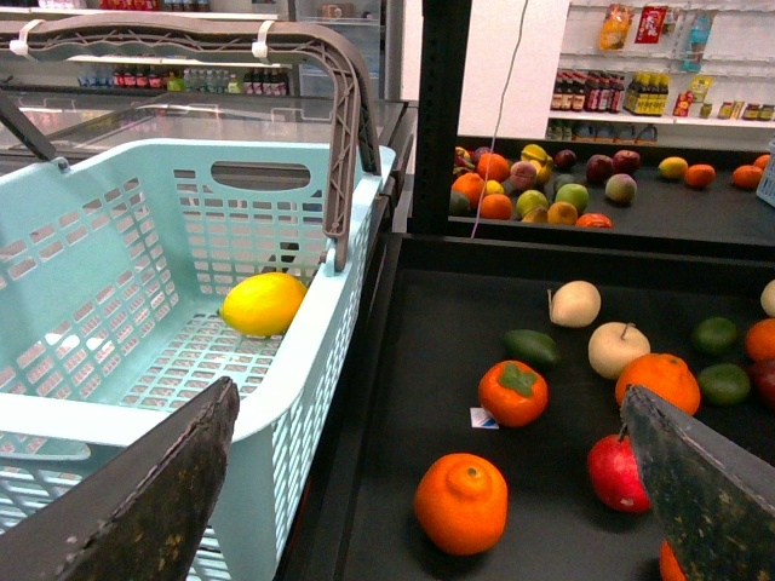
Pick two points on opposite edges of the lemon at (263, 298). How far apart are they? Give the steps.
Actual span: about 7.2 cm
Endpoints: (246, 334), (277, 271)
Apparent span = sqrt((277 - 246)^2 + (334 - 271)^2) = 70 px
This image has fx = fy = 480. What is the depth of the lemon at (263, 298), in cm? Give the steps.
Depth = focal length * actual span / apparent span = 480 * 7.2 / 70 = 49.4 cm
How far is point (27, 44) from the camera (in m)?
0.28
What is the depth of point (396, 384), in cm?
69.0
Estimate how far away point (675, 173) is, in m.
1.53
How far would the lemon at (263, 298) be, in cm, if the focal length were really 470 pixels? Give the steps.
Depth = focal length * actual span / apparent span = 470 * 7.2 / 70 = 48.3 cm
